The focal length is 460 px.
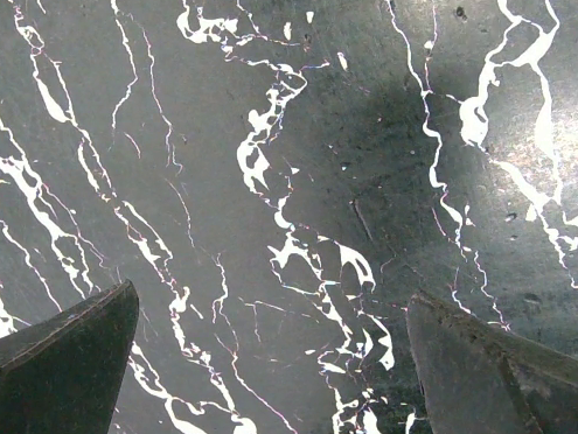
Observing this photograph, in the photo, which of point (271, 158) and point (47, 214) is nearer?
point (271, 158)

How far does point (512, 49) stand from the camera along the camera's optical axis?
0.623 ft

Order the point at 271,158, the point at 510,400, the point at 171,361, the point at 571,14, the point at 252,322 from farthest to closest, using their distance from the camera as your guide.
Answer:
the point at 171,361, the point at 252,322, the point at 271,158, the point at 571,14, the point at 510,400

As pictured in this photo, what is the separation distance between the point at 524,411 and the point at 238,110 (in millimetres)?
188

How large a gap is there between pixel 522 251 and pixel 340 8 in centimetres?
13.8

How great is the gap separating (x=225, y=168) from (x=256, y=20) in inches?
2.91

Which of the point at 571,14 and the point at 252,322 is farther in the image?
the point at 252,322

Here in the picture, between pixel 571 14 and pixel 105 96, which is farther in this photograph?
pixel 105 96

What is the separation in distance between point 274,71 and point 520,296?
0.160 metres

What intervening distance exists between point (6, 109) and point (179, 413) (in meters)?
0.230

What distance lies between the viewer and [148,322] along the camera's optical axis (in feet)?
0.973

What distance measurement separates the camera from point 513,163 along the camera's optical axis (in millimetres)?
204

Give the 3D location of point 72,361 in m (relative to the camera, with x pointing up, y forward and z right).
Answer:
(-0.033, 0.101, -0.049)

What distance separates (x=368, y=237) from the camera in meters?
0.234

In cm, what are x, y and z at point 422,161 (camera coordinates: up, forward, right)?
(2.5, 21.5, 6.1)

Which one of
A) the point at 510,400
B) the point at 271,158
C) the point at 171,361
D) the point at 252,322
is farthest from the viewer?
the point at 171,361

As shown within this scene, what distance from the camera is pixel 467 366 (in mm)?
100

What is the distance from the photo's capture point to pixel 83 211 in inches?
11.08

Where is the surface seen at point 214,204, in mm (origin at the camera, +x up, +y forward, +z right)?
(7, 253, -41)

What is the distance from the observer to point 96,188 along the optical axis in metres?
0.272

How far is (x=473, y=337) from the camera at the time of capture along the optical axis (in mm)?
99

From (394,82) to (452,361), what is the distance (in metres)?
0.136

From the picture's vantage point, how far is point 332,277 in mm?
247
